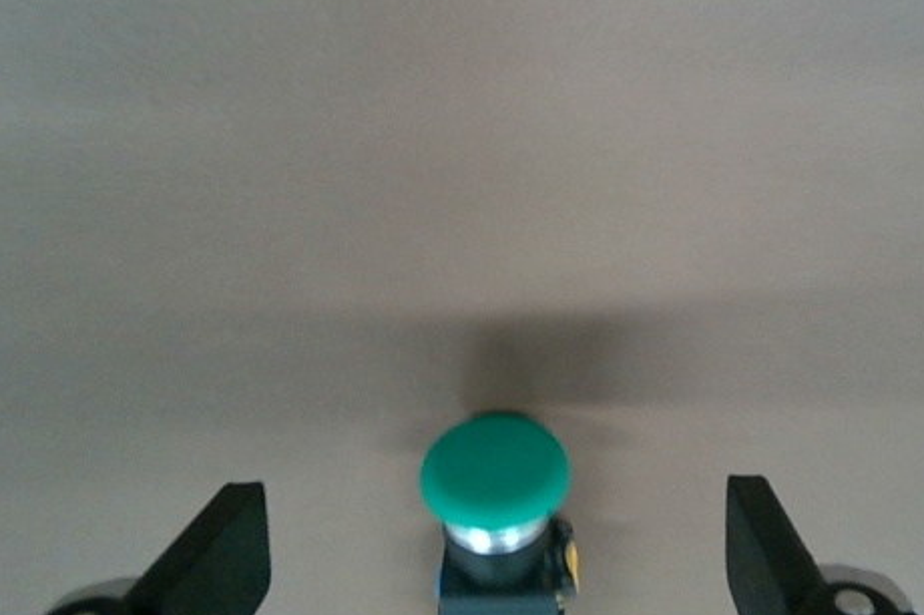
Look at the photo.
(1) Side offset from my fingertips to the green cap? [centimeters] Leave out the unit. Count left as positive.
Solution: 0.4
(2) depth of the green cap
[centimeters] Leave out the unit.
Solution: 20.2
